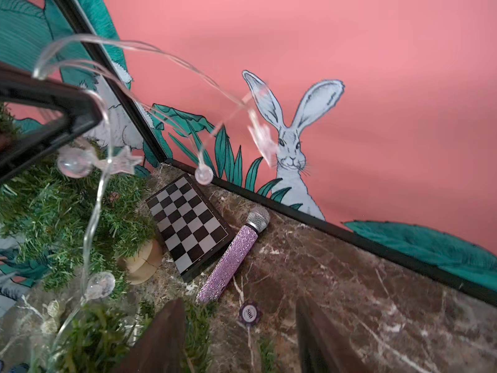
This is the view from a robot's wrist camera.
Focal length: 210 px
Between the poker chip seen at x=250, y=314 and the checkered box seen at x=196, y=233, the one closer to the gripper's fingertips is the poker chip.
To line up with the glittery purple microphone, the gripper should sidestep right.
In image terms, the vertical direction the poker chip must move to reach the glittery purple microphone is up.
